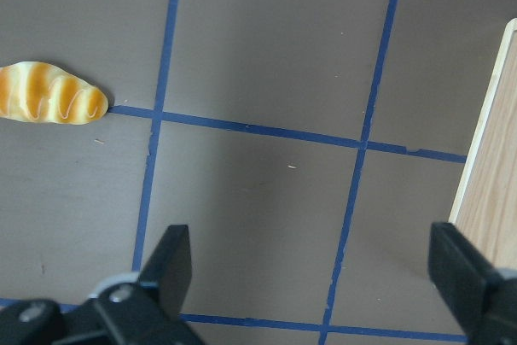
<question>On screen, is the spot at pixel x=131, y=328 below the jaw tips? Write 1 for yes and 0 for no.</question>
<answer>1</answer>
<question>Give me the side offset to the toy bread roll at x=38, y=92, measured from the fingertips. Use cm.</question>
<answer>Left by 25.6 cm</answer>
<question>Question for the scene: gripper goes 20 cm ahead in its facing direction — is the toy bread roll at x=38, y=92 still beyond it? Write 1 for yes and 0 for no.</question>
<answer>1</answer>
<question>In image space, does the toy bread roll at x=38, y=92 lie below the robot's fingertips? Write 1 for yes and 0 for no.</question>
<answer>0</answer>
